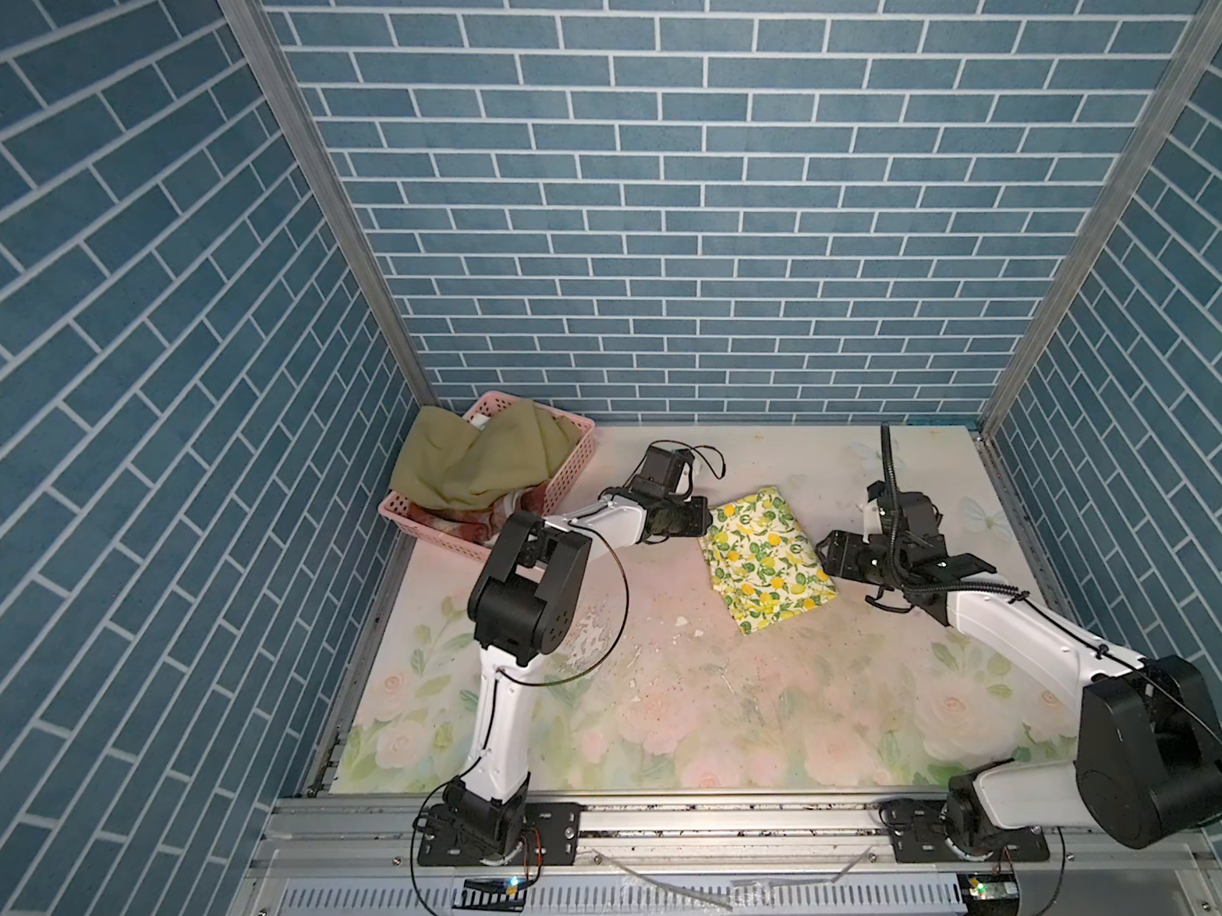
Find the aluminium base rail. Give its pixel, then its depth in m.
(747, 864), 0.735 m
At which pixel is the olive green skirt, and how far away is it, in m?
(442, 459), 1.088 m
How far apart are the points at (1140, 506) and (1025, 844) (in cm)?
50.4
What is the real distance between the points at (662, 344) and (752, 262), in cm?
23.9
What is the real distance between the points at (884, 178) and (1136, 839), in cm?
85.9
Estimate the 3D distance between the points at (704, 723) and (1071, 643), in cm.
51.6
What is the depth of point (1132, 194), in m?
0.878
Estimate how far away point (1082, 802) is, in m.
0.476
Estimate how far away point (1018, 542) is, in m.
1.067
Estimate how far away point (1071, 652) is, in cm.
49.5
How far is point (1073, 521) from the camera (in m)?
1.002
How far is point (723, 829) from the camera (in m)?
0.767
